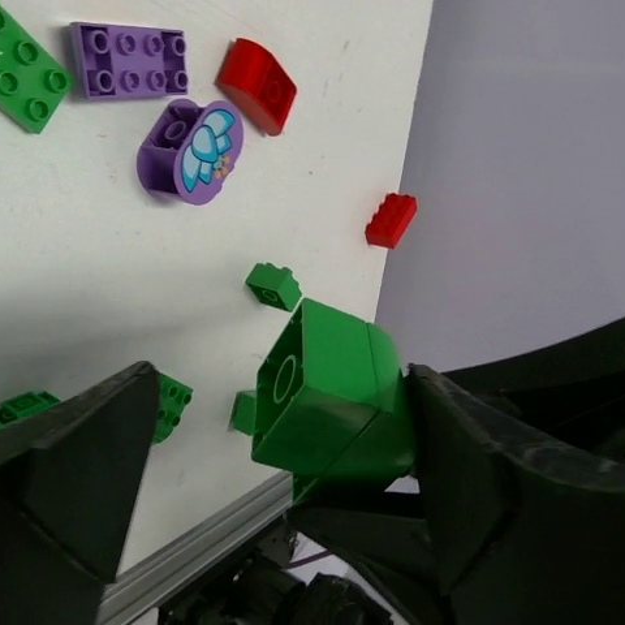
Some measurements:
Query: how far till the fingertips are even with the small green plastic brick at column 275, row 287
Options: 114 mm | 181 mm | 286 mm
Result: 181 mm
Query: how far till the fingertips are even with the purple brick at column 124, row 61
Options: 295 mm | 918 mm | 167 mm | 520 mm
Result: 167 mm
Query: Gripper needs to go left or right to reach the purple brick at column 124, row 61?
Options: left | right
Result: left
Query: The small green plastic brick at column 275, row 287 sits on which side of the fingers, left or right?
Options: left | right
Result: left
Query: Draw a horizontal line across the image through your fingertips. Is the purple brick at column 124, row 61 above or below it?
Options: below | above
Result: above
